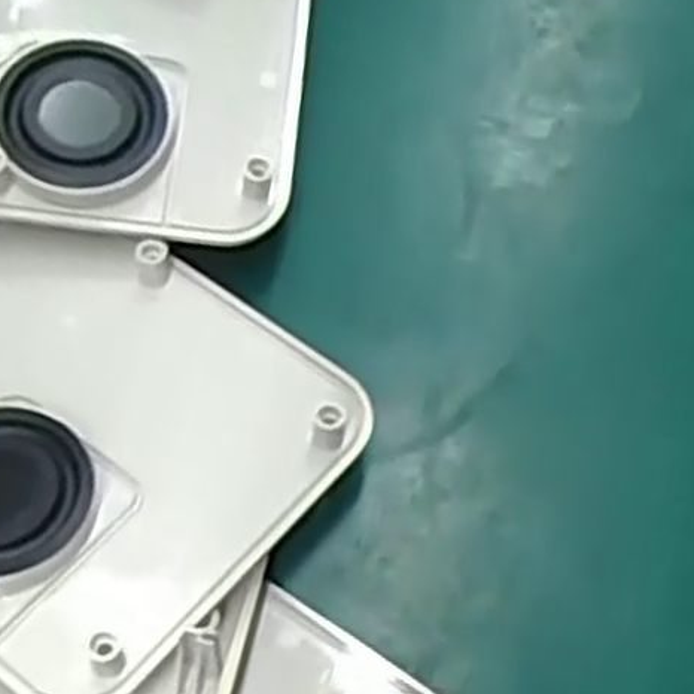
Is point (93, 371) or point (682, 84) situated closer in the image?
point (93, 371)

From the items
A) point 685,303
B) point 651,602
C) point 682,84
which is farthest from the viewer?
point 682,84

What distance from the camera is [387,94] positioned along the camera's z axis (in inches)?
12.34

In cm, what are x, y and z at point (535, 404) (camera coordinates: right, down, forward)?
(4.5, 1.4, 28.2)

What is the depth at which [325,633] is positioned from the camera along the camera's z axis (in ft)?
0.840

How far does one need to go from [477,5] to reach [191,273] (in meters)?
0.116

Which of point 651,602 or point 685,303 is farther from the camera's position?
point 685,303

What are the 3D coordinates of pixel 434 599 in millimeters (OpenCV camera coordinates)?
(20, 57, 263)

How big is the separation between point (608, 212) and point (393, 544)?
10.4 cm

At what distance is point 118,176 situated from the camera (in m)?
0.274

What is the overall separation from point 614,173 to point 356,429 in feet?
0.345

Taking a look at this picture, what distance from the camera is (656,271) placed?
0.296 m

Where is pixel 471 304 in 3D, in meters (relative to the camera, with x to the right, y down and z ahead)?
(0.031, -0.010, 0.292)

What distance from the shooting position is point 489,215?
0.304 metres

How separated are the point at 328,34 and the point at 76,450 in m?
0.133

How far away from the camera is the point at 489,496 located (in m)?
0.273

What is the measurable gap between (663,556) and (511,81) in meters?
0.134

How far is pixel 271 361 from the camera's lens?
0.268 meters

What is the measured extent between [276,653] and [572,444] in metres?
0.084

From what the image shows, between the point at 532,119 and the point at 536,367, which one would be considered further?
the point at 532,119

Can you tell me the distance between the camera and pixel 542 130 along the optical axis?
31.6 centimetres

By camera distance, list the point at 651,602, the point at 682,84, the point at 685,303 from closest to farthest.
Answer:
the point at 651,602, the point at 685,303, the point at 682,84

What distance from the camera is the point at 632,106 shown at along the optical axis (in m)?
0.319
